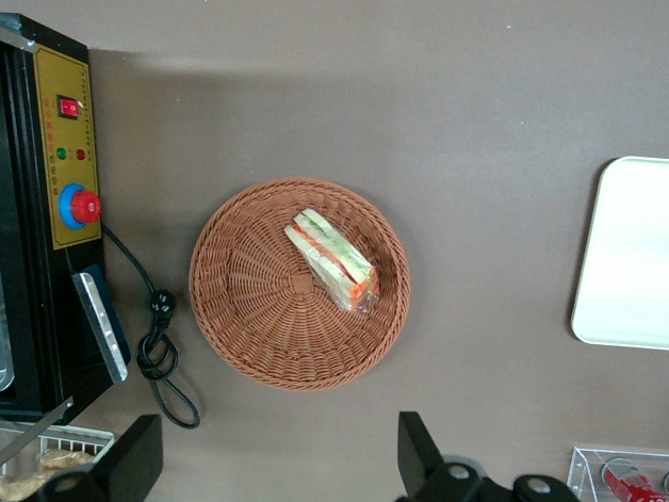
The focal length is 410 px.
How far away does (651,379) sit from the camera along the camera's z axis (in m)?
0.599

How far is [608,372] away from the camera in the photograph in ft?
1.969

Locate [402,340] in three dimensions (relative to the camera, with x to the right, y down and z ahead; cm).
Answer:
(10.0, 13.3, 60.9)

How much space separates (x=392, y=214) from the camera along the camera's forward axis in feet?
1.899

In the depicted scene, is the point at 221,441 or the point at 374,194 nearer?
the point at 374,194

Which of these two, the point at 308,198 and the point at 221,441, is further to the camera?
the point at 221,441

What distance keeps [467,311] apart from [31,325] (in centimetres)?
55.6

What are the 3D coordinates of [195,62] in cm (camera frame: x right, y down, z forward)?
(-18.7, -25.3, 55.9)

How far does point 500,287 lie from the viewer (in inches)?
23.14

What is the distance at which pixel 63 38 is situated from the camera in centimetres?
50.5

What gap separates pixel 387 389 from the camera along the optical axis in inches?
24.54

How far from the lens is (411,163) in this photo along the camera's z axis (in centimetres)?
56.6

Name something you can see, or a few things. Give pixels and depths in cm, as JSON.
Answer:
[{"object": "sandwich", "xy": [332, 259], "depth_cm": 52.3}, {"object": "basket", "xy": [251, 317], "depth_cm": 59.6}]

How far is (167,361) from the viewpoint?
633 millimetres

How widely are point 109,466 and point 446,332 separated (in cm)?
54.7

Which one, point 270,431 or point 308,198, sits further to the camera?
point 270,431

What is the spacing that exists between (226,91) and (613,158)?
0.529m
